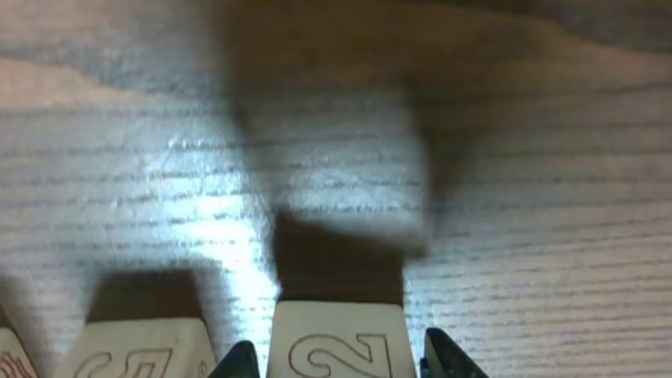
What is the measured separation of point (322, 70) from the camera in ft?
0.291

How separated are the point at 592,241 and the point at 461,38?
5.4 cm

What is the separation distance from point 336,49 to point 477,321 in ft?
0.233

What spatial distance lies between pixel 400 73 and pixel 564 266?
5.8 cm

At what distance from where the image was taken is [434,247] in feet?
0.348

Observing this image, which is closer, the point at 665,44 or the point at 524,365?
the point at 665,44

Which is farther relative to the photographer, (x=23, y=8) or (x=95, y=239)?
(x=95, y=239)

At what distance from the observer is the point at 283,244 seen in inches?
4.15

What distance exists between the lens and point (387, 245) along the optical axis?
106mm

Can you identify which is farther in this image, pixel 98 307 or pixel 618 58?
pixel 98 307

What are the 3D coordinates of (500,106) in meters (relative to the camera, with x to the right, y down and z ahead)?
(0.031, -0.015, 0.092)

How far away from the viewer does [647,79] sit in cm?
9.0

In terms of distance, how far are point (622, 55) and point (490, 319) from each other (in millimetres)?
63

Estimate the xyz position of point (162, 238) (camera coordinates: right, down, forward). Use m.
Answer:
(-0.037, 0.011, 0.104)

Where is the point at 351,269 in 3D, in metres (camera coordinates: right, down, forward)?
(0.003, 0.018, 0.109)

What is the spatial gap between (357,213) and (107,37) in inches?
2.25

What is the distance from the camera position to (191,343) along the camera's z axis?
108 millimetres

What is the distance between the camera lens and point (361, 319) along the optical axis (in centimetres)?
10.6

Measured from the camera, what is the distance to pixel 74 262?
10.7 cm

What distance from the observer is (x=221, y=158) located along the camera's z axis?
96mm

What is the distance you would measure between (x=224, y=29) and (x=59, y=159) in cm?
4.3
